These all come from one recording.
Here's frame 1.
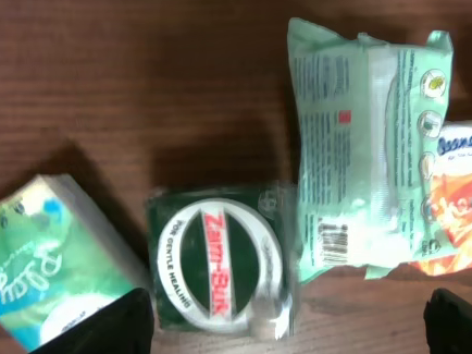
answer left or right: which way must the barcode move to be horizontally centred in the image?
left
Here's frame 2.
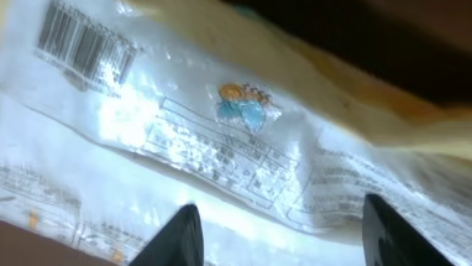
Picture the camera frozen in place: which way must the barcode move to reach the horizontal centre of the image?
right
